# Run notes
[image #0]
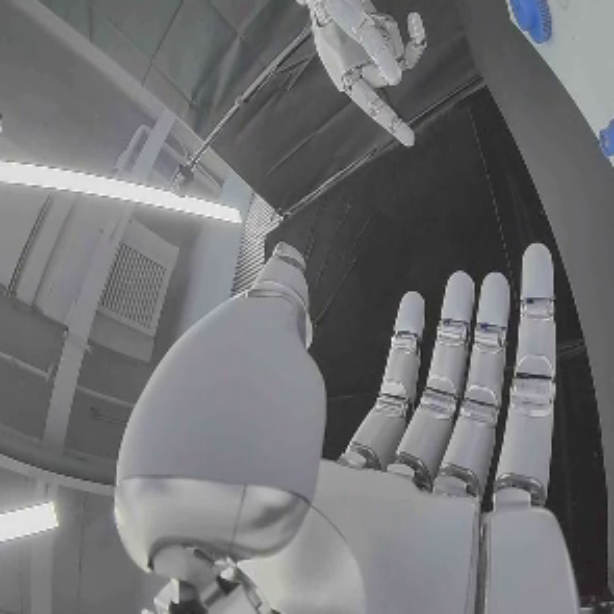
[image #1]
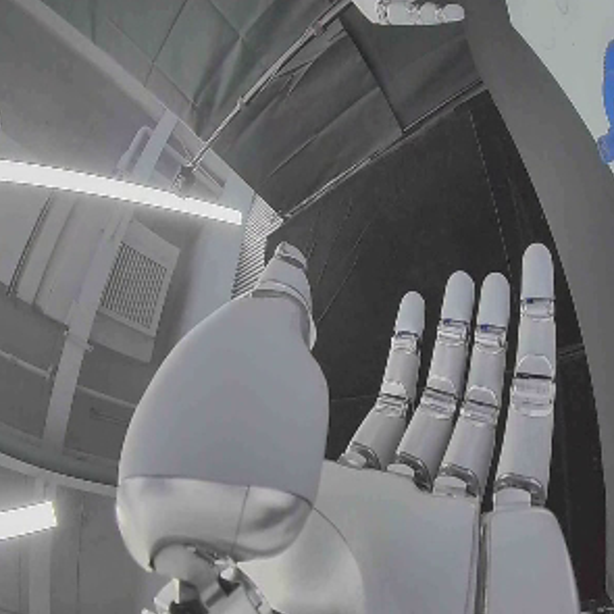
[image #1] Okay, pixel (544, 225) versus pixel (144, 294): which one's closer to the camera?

pixel (544, 225)

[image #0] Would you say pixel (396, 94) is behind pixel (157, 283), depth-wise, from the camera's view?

no

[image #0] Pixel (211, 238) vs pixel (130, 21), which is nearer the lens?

pixel (130, 21)

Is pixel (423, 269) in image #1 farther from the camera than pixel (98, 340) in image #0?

no

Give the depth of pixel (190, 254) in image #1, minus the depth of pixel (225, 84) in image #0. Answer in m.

1.39 m

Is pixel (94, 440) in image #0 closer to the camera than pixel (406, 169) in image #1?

no

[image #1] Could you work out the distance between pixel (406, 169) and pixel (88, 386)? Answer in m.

2.42 m

